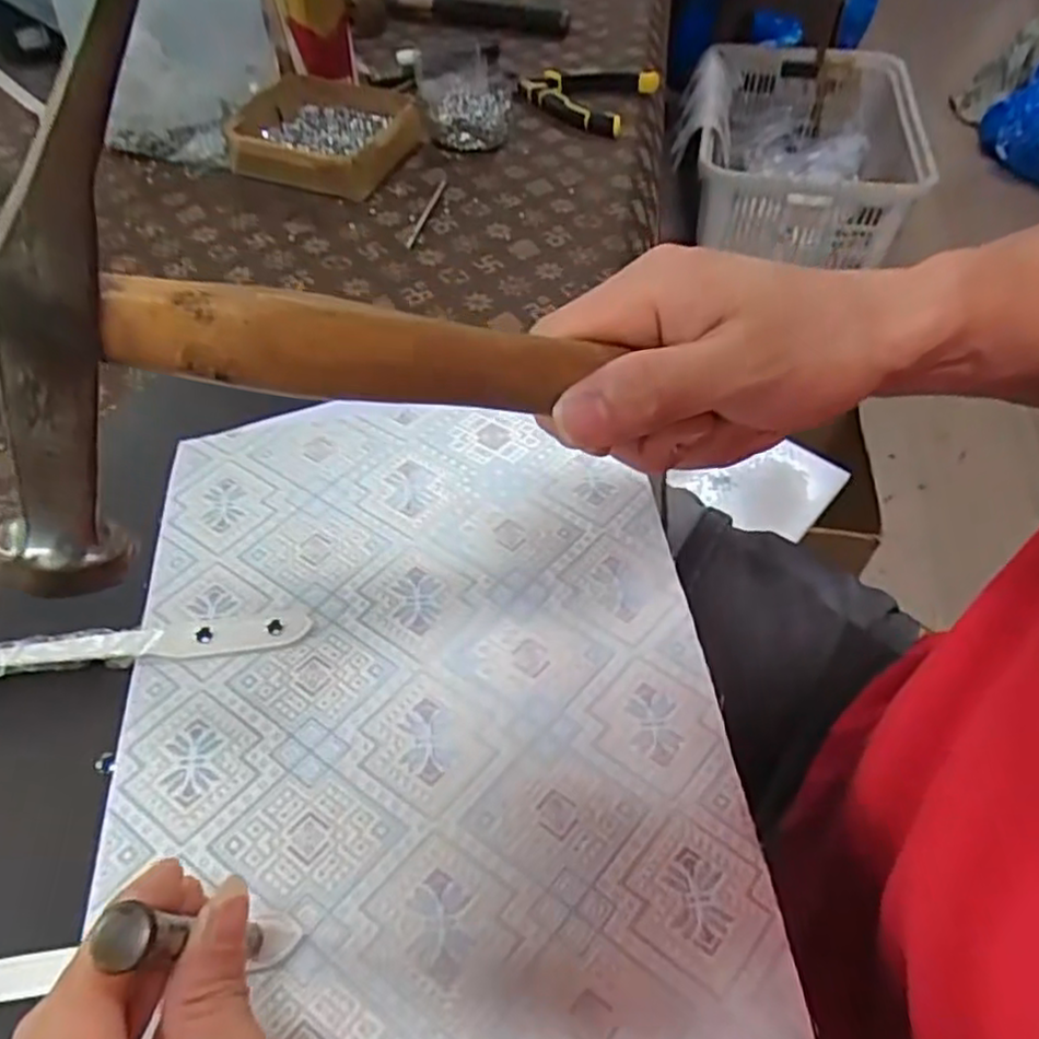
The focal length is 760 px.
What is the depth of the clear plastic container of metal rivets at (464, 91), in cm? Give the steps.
Endpoints: (467, 44), (467, 152)
Physical size: about 10.5 cm
Size in the image = 152 - 44 = 108 px
Distance = focal length * physical size / size in the image = 760 * 10.5 / 108 = 73.9 cm
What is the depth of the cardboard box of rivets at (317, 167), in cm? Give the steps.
Endpoints: (234, 116), (413, 152)
Physical size: about 15.8 cm
Size in the image = sqrt((413 - 234)^2 + (152 - 116)^2) = 183 px
Distance = focal length * physical size / size in the image = 760 * 15.8 / 183 = 65.6 cm
